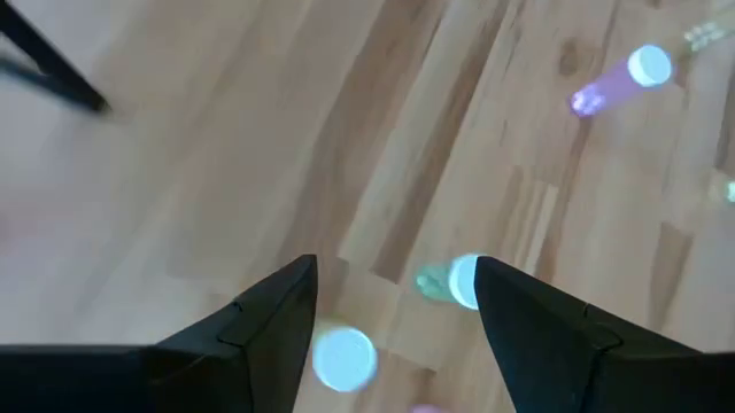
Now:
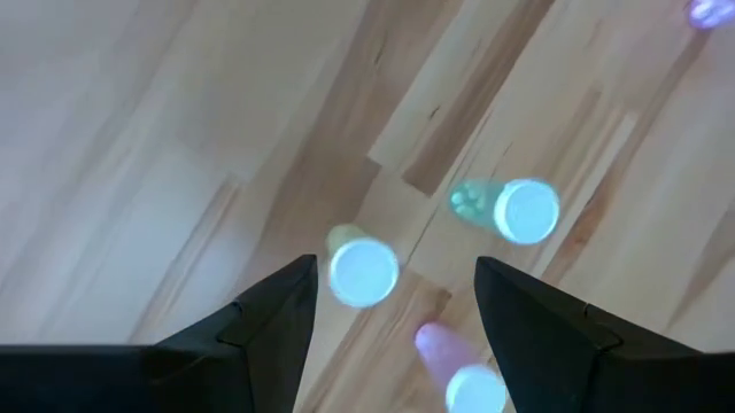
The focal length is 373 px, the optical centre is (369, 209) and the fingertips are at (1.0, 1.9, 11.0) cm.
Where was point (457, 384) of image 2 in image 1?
out of view
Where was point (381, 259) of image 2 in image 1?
[358, 343]
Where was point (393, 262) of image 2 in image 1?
[369, 345]
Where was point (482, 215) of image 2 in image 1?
[445, 291]
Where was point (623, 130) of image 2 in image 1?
[548, 202]
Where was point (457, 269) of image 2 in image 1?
[435, 346]
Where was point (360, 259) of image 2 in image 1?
[339, 345]
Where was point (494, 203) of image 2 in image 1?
[448, 279]
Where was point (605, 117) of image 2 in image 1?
[531, 194]
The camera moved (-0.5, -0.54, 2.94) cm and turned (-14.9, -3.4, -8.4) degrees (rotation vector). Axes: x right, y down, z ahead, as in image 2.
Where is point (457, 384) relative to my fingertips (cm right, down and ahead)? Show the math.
Match in image 1: out of view, so can't triangulate
Estimated depth ≈ 17.2 cm
Right of the camera = (x - centre x) × depth / focal length = (457 - 369) × 17.2 / 373 = 4.1 cm
Down from the camera = (y - centre y) × depth / focal length = (384 - 209) × 17.2 / 373 = 8.1 cm
Offset = (right, down, depth) - fingertips = (4.1, 8.1, 17.2) - (1.0, 1.9, 11.0) = (3.1, 6.2, 6.2) cm
Is that point where the fingertips would close? no
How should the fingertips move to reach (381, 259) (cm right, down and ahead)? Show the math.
Match in image 1: (358, 343)
Lens distortion: small
With the camera's turn undone = (358, 343) rotated by (14.9, 3.4, 8.4) degrees = (369, 240)
Parallax in y = 240 - 259 = -19 px
Pixels from centre = 240 - 209 = 31 px
Depth = (focal length × move down - pixels from centre × move ahead) / parallax = (373 × (-0.54) - 31 × 2.94) / (-19) = (-201.42 - 91.14) / (-19) = -292.56 / (-19) = 15.4 cm
Right of the camera = (x - centre x) × depth / focal length = (381 - 369) × 15.4 / 373 = 0.5 cm
Down from the camera = (y - centre y) × depth / focal length = (259 - 209) × 15.4 / 373 = 2.1 cm
Offset = (right, down, depth) - fingertips = (0.5, 2.1, 15.4) - (1.0, 1.9, 11.0) = (-0.5, 0.2, 4.4) cm
Is that point where the fingertips would close? no
